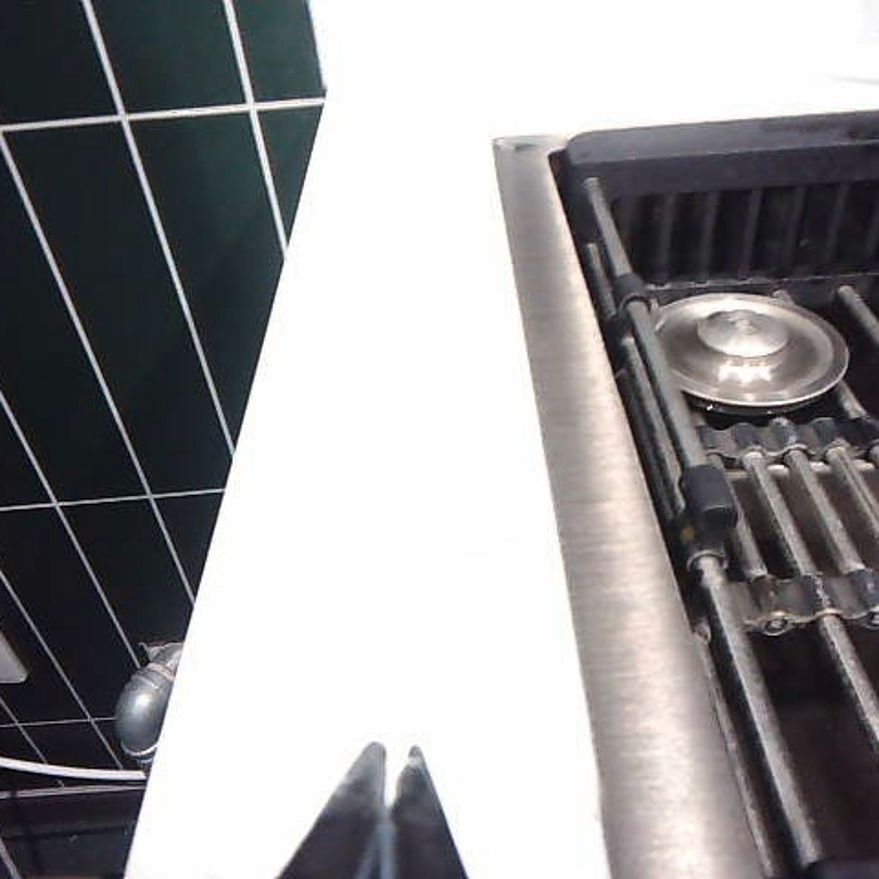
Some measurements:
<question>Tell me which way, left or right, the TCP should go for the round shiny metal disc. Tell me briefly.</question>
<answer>Looks like right.</answer>
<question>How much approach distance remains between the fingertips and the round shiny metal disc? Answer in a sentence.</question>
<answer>I'd say 10.1 in.</answer>
